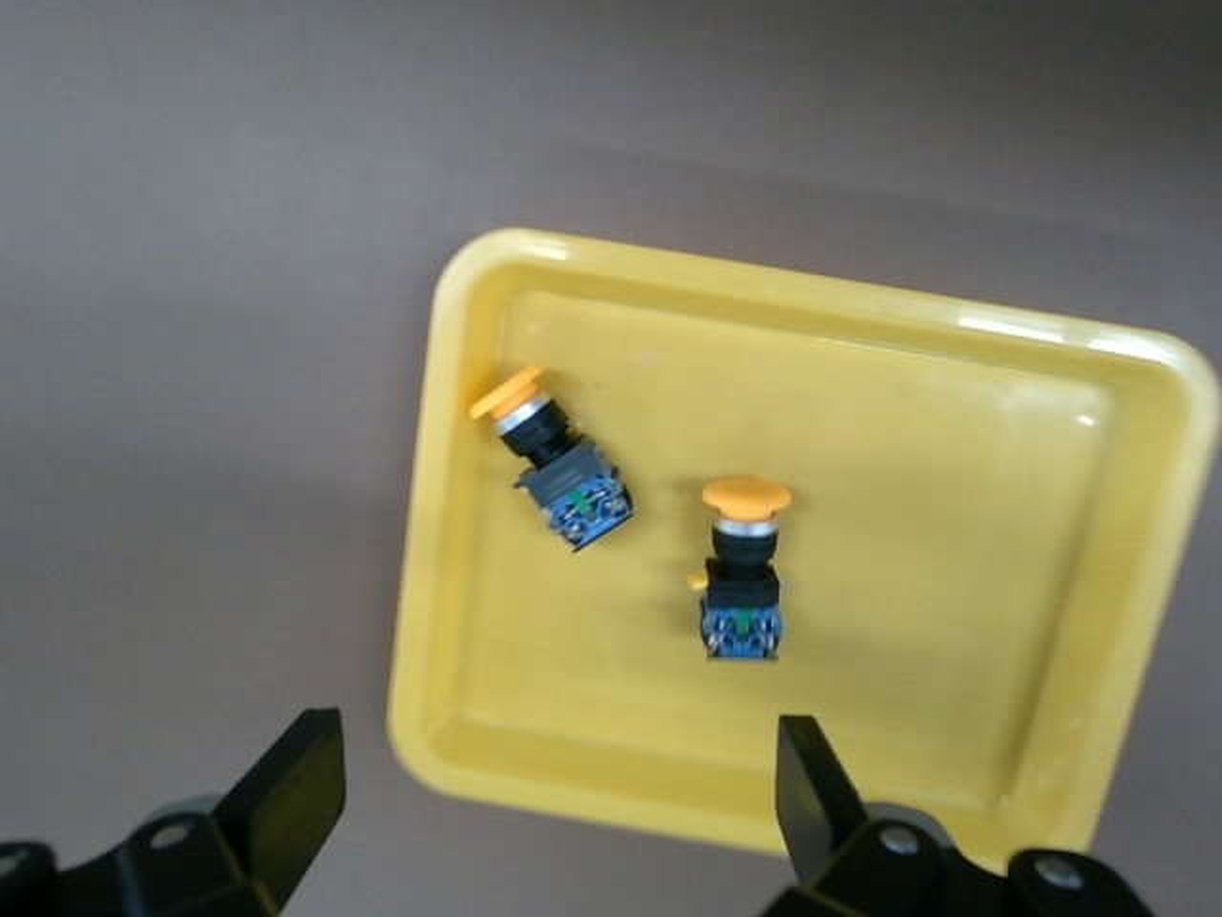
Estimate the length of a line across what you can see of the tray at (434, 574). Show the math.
Actual size ≈ 33.7 cm
Edges: (412, 501), (1158, 624)
Size in the image = √((1158 − 412)² + (624 − 501)²) = 756 px
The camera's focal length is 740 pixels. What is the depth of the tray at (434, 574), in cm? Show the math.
Depth = focal length × actual size ÷ size in the image = 740 × 33.7 ÷ 756 = 33.0 cm
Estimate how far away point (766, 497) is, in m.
0.326
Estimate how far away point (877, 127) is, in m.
0.317
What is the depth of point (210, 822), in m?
0.110
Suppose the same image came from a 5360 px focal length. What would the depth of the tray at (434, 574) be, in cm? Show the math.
Depth = focal length × actual size ÷ size in the image = 5360 × 33.7 ÷ 756 = 238.9 cm
